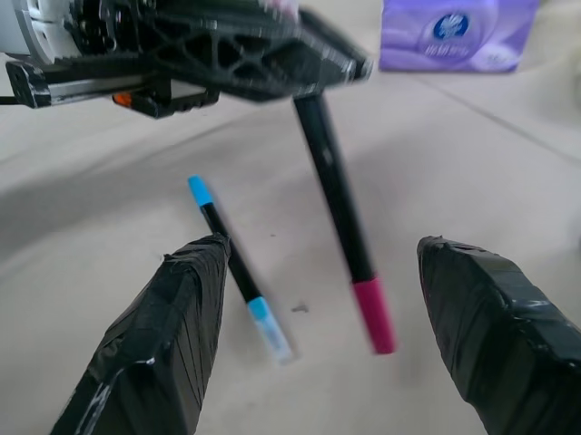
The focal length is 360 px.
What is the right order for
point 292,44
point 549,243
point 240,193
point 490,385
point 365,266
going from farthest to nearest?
1. point 240,193
2. point 549,243
3. point 365,266
4. point 292,44
5. point 490,385

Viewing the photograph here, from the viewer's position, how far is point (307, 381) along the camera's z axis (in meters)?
0.163

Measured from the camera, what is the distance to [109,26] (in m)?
0.115

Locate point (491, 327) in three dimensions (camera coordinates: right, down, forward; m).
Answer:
(0.037, 0.020, 0.064)

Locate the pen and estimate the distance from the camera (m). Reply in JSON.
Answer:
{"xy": [340, 226], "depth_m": 0.110}

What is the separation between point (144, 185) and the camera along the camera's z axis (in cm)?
26.8

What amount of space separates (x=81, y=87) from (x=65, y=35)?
30mm

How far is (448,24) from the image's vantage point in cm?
28.4

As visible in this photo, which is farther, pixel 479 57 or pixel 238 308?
pixel 479 57

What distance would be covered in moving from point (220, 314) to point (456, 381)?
0.058m

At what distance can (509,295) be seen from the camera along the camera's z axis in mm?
63

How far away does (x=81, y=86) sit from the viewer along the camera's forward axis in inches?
4.31

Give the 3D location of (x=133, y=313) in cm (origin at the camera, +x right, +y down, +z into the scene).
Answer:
(-2.7, 1.7, 6.4)

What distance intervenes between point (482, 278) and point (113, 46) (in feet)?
0.415

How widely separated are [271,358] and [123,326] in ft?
0.411

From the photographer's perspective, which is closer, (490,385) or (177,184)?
(490,385)

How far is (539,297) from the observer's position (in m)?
0.063

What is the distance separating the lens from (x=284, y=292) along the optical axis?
198 mm
